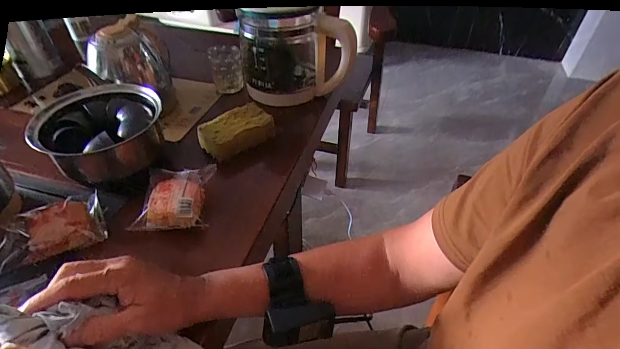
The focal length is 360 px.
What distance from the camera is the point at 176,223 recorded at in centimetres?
44.7

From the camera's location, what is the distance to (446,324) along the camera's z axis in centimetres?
35.0

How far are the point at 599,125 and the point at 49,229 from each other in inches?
21.24

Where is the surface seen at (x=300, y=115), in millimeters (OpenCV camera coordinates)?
(-19, -117, 716)

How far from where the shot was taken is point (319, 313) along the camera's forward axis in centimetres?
35.7

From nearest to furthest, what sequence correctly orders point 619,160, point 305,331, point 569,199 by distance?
point 619,160
point 569,199
point 305,331

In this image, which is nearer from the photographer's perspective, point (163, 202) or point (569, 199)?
point (569, 199)

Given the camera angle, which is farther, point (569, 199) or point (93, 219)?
point (93, 219)

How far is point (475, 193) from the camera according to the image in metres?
0.32

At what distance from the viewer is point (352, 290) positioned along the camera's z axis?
38.8cm

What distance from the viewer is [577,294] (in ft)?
0.69

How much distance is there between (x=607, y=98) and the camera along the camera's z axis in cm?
23.5

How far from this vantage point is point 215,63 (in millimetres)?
694

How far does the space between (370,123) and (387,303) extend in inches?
72.28

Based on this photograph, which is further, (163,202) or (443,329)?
(163,202)

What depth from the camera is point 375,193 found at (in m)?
1.54

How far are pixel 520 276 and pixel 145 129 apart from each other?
1.547 feet

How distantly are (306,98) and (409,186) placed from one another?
100.9 centimetres

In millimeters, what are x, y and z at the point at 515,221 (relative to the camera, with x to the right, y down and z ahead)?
(152, 35, 267)

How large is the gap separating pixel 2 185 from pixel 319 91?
517mm

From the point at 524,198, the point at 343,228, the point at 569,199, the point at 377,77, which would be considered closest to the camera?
the point at 569,199

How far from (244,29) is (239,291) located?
1.527 feet

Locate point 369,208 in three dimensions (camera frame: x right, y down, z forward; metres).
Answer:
(0.245, 0.142, 1.484)
